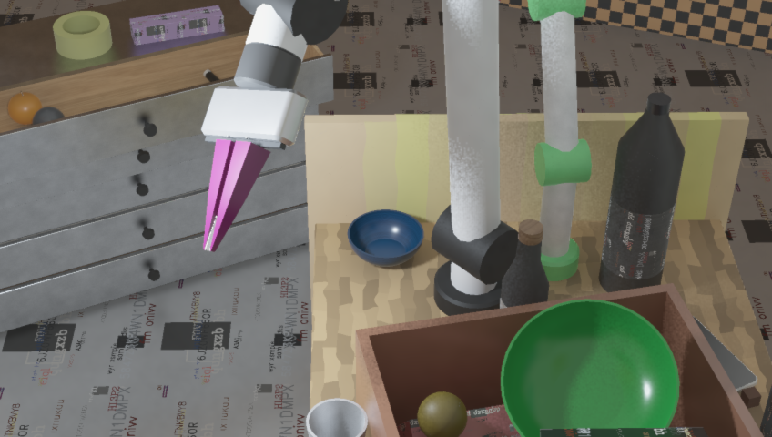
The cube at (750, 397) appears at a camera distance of 1.7 meters.
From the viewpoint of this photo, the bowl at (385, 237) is 1.9 meters away.
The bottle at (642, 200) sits 1.7 meters from the camera.
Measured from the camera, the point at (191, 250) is 3.0 meters away.
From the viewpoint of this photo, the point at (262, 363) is 2.9 meters away.
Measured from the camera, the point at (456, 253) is 1.8 meters away.
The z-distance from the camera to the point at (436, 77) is 3.8 meters.
